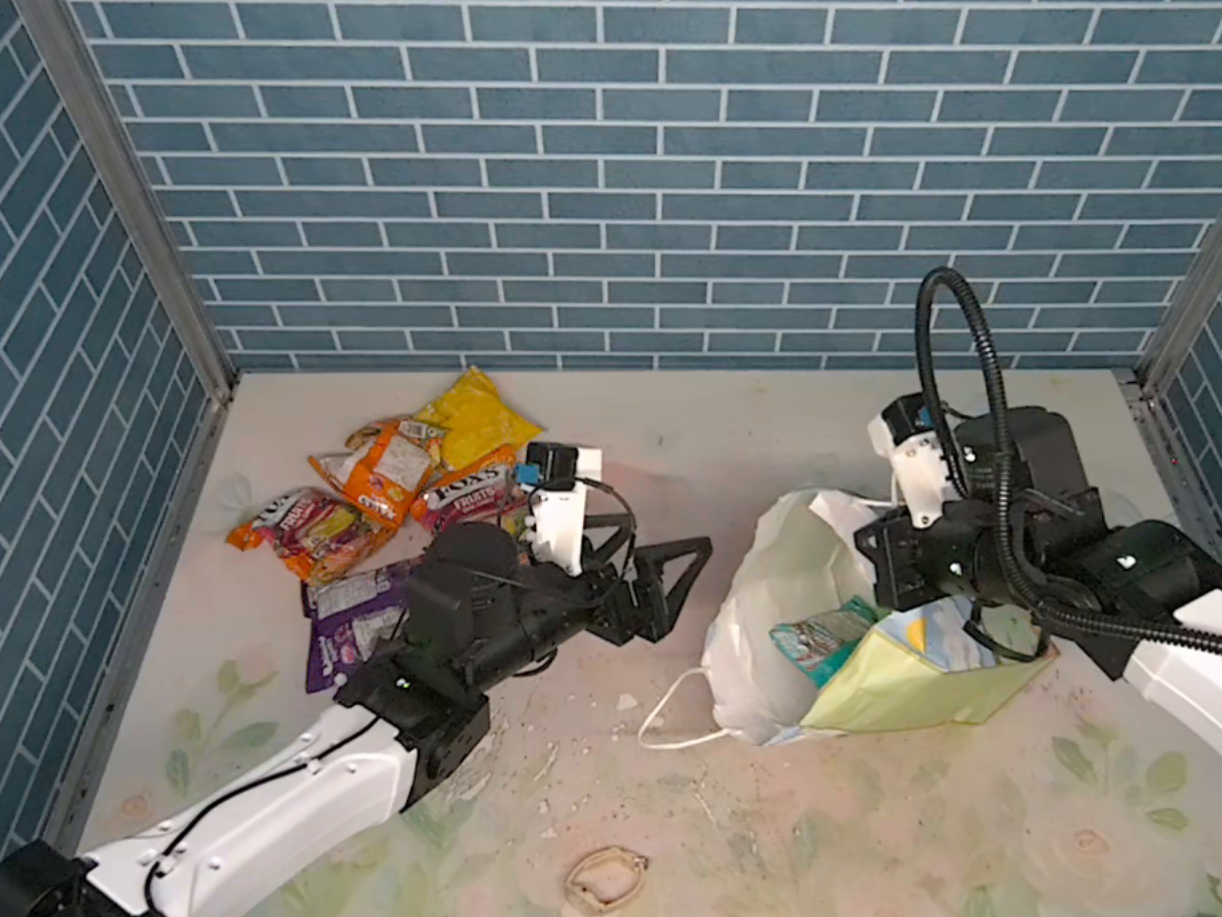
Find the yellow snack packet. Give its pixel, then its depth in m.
(478, 422), 1.157 m
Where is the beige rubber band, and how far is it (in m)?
(584, 904), 0.820 m
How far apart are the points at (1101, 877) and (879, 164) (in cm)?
72.6
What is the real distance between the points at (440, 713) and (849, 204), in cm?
74.6
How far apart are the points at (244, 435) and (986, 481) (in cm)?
92.6
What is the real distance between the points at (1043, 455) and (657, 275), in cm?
67.4
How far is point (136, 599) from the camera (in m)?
1.095
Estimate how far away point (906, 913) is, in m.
0.835
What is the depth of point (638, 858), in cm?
85.0
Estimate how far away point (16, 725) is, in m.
0.880
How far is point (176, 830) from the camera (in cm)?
47.8
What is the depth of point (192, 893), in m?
0.453
